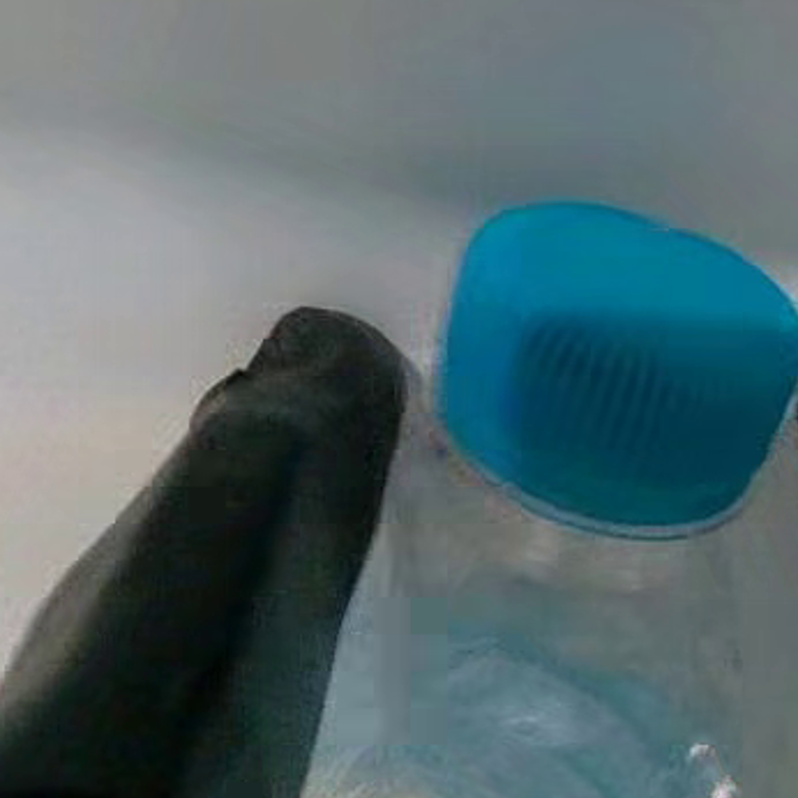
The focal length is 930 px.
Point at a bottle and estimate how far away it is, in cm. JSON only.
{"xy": [559, 559], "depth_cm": 9.8}
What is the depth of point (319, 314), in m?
0.09
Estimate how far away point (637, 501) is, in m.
0.10
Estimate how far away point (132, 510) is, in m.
0.07
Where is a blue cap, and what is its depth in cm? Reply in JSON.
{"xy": [621, 367], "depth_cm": 8.9}
